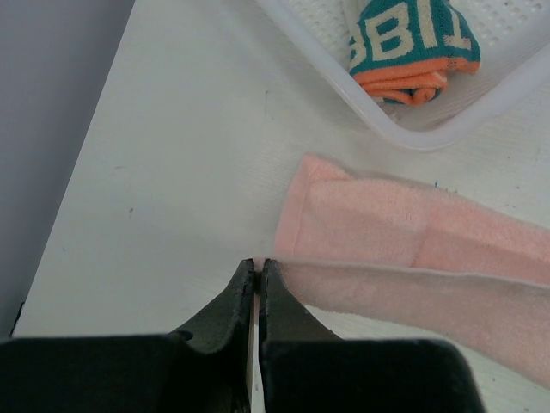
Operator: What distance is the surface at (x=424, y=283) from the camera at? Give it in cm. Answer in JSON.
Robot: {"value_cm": 26.9}
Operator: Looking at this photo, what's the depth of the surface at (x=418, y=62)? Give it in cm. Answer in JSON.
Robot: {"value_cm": 25.1}
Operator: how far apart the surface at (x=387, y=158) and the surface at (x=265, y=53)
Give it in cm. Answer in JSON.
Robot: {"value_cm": 16.2}
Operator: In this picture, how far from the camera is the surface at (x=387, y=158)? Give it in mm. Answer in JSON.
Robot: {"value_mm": 311}
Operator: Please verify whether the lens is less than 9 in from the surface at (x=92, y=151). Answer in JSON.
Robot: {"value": false}
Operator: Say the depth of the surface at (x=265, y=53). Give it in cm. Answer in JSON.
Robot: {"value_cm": 33.9}
